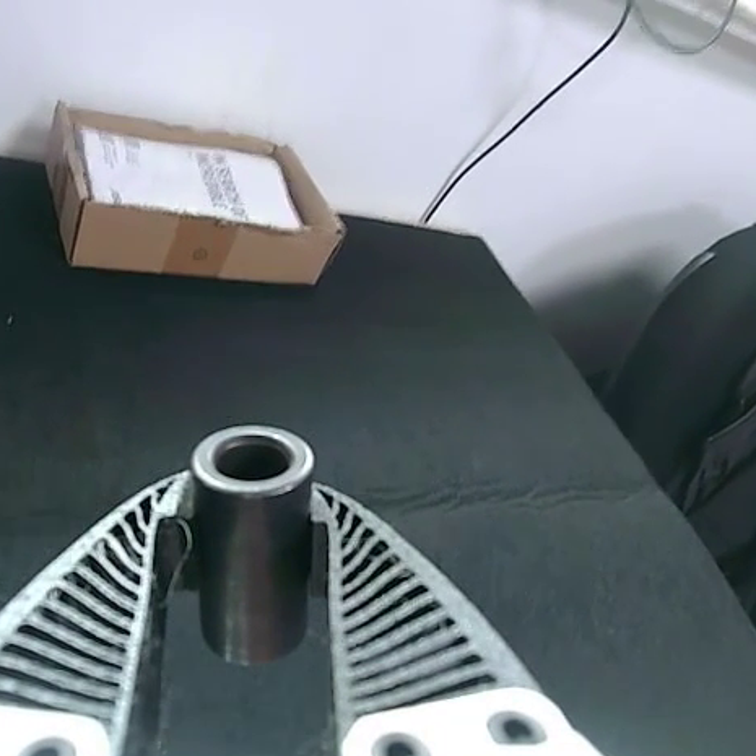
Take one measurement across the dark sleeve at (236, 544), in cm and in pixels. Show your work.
Physical size ≈ 2.0 cm
Endpoints: (194, 544), (311, 544)
Size in pixels = 311 - 194 = 117 px
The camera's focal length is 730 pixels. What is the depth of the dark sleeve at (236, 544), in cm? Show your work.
Depth = focal length · physical size / size in pixels = 730 · 2.0 / 117 = 12.5 cm
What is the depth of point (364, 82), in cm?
58.1
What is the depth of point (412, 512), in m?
0.44
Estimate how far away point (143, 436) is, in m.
0.40
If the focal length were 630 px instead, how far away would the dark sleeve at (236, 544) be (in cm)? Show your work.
Depth = focal length · physical size / size in pixels = 630 · 2.0 / 117 = 10.8 cm
